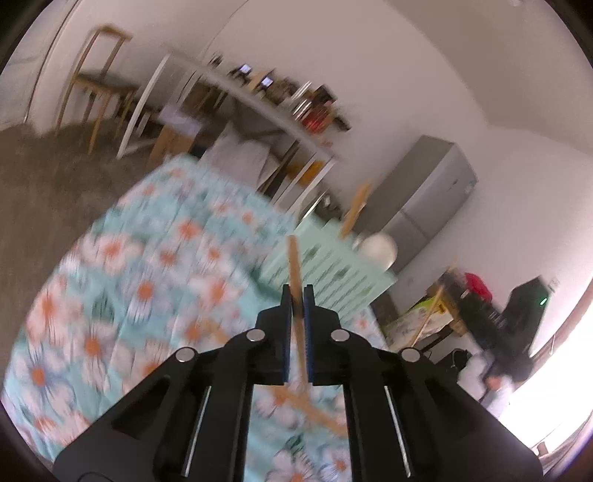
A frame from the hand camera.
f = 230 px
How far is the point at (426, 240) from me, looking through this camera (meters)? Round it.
2.20
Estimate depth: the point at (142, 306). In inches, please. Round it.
7
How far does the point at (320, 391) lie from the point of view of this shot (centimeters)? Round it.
25
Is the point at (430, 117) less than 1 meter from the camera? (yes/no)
no
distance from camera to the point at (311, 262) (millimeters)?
335
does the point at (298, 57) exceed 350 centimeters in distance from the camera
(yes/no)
no
